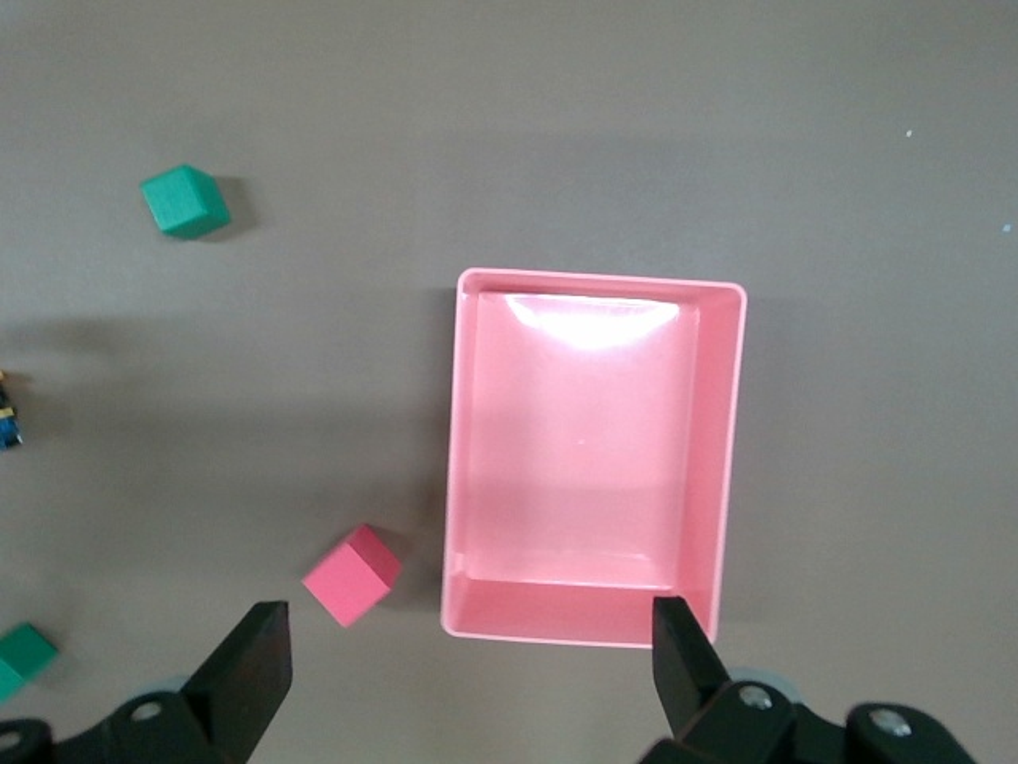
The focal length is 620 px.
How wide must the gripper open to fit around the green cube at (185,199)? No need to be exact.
6 cm or so.

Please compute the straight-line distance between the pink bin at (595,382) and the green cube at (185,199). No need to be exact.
They're about 42 cm apart.

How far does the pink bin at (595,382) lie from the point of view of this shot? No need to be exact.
Roughly 61 cm from the viewpoint.

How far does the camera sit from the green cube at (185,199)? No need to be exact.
I'd estimate 56 cm.

